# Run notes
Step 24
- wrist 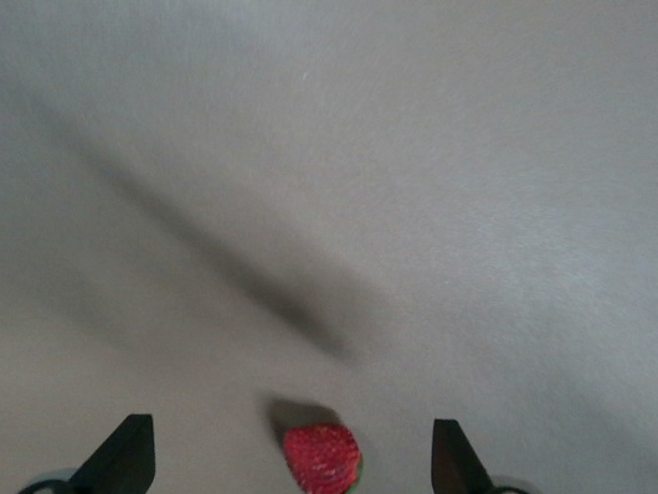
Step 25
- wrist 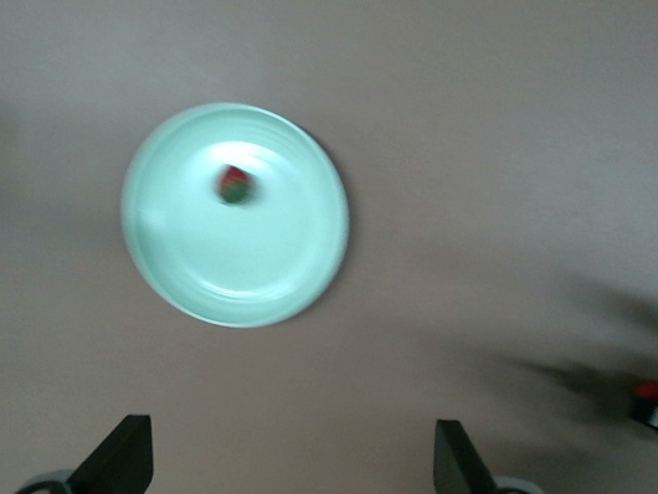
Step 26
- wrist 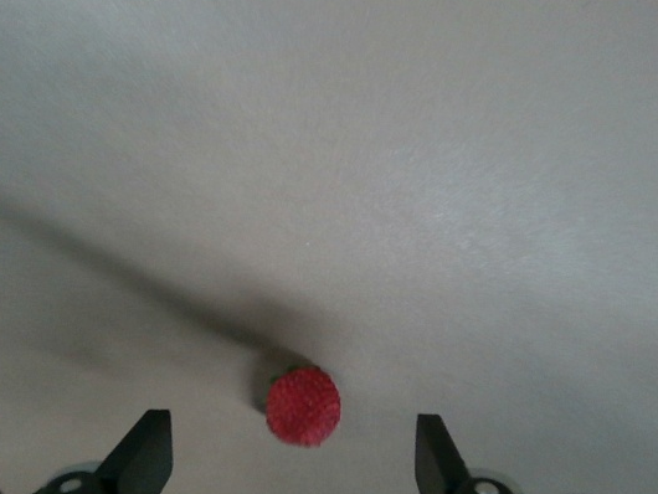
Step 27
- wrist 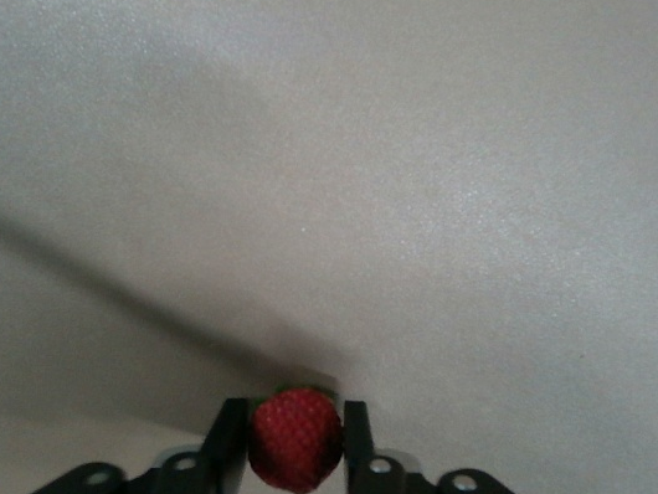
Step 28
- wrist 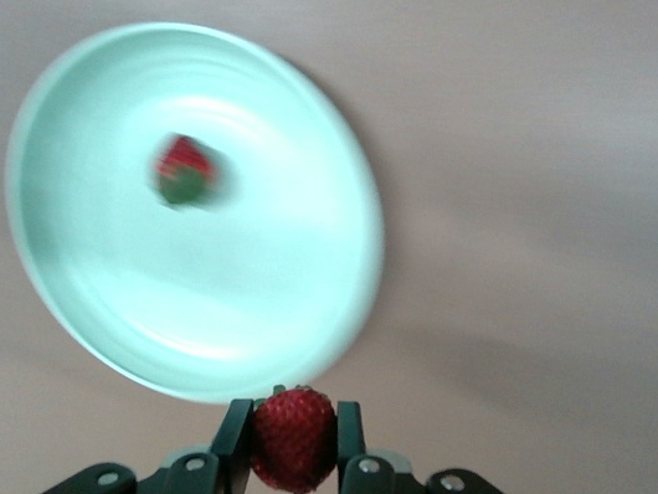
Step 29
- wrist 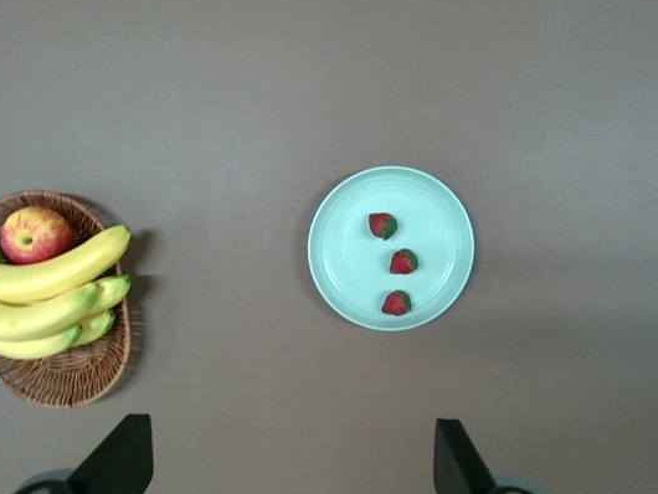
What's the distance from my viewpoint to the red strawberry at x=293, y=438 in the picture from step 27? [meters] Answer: I'd say 0.138 m.
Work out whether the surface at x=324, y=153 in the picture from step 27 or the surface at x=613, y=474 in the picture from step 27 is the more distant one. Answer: The surface at x=613, y=474 in the picture from step 27, it's more distant.
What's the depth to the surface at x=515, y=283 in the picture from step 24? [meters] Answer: The camera is 0.200 m from the surface at x=515, y=283 in the picture from step 24.
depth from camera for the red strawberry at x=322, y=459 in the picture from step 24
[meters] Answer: 0.200 m.
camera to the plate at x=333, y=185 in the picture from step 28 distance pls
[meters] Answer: Roughly 0.239 m.
